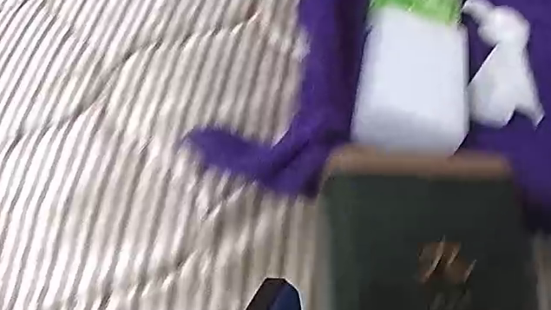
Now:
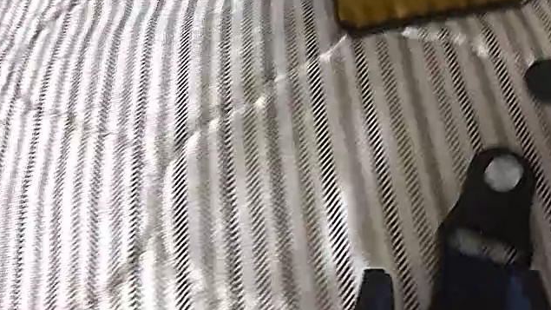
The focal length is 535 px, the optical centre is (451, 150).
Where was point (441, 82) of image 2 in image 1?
out of view
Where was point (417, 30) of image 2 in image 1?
out of view
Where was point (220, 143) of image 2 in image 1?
out of view
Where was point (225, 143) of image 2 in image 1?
out of view
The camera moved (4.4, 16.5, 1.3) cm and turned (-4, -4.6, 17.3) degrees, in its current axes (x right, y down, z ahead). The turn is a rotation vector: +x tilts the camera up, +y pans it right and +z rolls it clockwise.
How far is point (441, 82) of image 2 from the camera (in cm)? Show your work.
Match in image 1: out of view, so can't triangulate
Depth ≈ 18.2 cm
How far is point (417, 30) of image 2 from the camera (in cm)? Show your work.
Match in image 1: out of view, so can't triangulate
Depth ≈ 19.3 cm
